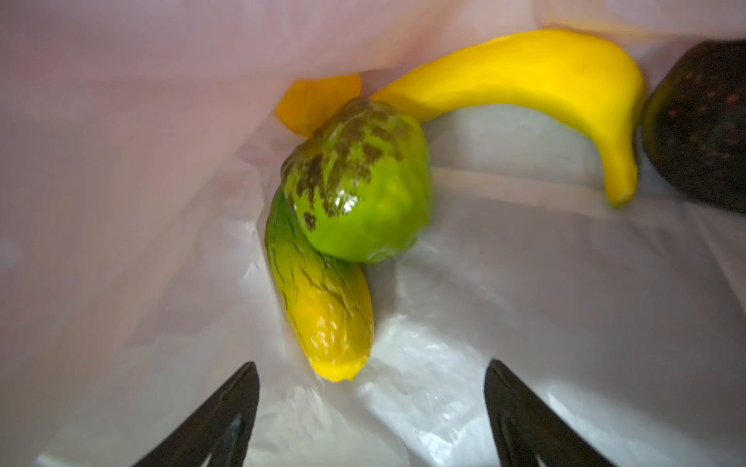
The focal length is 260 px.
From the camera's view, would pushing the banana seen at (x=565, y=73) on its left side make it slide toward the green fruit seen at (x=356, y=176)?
No.
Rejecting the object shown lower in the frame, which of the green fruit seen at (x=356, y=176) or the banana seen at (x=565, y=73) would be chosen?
The banana.
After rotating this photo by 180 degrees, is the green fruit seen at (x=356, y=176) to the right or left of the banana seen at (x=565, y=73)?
Right.
